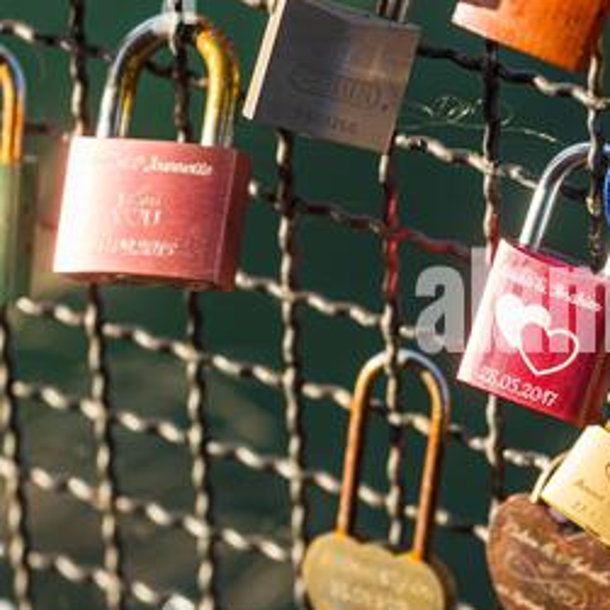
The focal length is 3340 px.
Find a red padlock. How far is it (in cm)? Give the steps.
Location: (548, 317)
Edges: (540, 411), (562, 151)
Size in the image = √((562 - 540)² + (411 - 151)²) = 261 px
Physical size ≈ 6.6 cm
Depth = focal length × physical size / size in the image = 3340 × 6.6 / 261 = 84.5 cm
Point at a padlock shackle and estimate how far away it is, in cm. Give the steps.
Location: (431, 445)
Edges: (404, 351), (411, 557)
Size in the image = √((411 - 404)² + (557 - 351)²) = 206 px
Physical size ≈ 5.4 cm
Depth = focal length × physical size / size in the image = 3340 × 5.4 / 206 = 87.6 cm
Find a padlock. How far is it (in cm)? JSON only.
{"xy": [368, 567], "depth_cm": 88.4}
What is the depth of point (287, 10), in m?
0.847
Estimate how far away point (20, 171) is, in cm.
90.4
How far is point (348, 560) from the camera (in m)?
0.886
